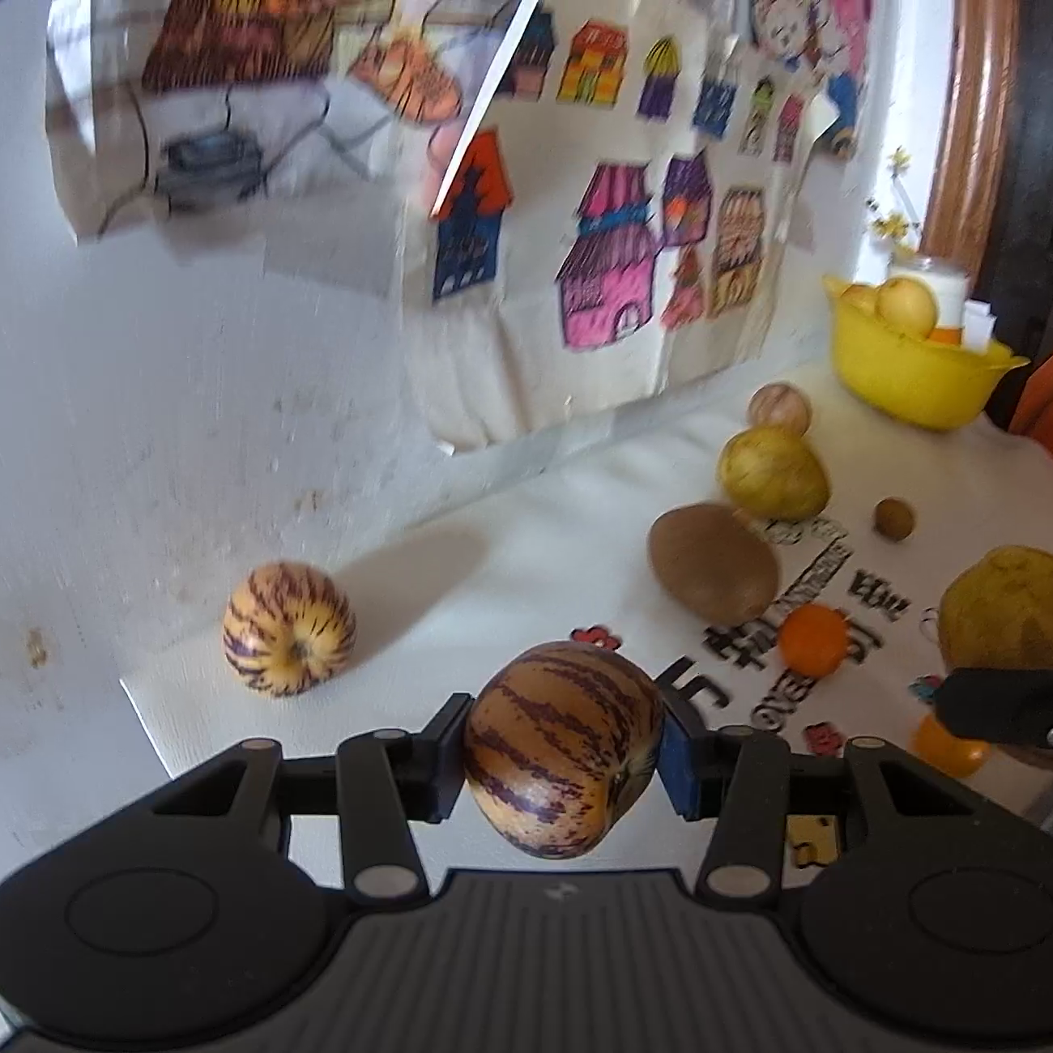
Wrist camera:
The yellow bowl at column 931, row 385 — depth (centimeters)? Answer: About 44.3 cm.
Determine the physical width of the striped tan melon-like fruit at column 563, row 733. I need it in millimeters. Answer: I'd put it at 40 mm.
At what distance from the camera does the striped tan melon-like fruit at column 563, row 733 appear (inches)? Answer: Around 4.6 in.
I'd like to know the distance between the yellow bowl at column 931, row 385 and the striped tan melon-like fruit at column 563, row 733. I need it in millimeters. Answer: That's roughly 501 mm.
